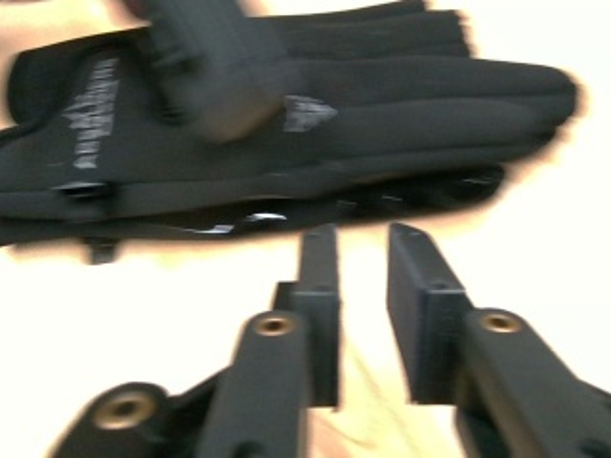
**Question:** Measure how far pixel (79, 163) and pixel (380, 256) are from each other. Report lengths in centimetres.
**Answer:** 11.9

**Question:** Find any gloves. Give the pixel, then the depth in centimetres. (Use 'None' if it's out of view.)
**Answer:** (306, 163), 15.3 cm

